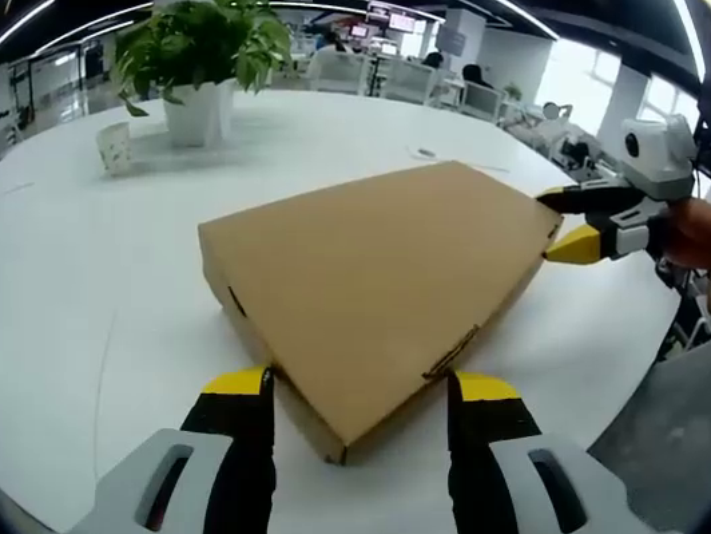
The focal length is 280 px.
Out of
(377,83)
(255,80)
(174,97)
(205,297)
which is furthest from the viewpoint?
(377,83)

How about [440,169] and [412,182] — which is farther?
[440,169]

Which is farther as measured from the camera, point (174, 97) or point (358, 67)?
point (358, 67)

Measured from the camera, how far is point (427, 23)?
442.5cm

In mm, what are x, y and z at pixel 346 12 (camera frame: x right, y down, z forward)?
(-198, -5438, 4274)

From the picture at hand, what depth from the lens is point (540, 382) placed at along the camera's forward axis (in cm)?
21.6

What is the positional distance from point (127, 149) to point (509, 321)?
0.618 meters

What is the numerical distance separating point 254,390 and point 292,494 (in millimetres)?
110

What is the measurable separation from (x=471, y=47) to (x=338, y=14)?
9.847ft

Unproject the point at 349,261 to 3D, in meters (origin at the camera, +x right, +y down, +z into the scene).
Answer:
(-0.003, -0.003, 0.151)

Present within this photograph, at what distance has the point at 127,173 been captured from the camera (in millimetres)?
352

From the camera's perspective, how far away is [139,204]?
301 millimetres

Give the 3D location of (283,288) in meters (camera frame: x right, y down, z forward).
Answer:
(-0.034, 0.010, 0.132)

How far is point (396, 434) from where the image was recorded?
0.177 m

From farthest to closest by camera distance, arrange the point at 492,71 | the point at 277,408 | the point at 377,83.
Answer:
the point at 492,71 > the point at 377,83 > the point at 277,408

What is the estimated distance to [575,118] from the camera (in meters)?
3.579

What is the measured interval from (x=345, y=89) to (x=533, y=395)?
2652 mm

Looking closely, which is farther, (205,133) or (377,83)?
(377,83)

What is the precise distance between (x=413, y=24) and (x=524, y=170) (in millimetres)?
3237

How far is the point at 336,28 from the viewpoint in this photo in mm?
4453

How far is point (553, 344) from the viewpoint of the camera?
251 millimetres

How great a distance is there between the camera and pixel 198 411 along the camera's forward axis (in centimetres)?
7.2

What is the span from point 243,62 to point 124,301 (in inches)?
14.07
